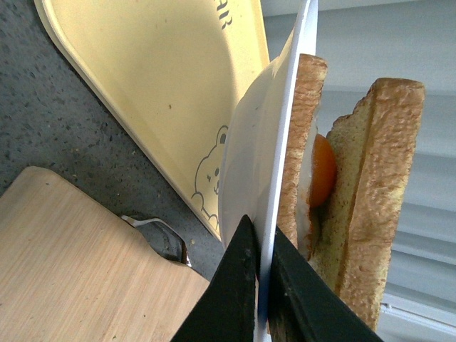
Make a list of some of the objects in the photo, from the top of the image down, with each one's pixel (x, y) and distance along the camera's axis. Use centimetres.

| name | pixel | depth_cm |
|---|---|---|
| toasted bread slice | [312, 70] | 10.8 |
| yellow tray | [174, 74] | 20.6 |
| toasted bread slice | [373, 146] | 11.2 |
| metal utensil | [184, 258] | 25.5 |
| wooden cutting board | [71, 268] | 14.0 |

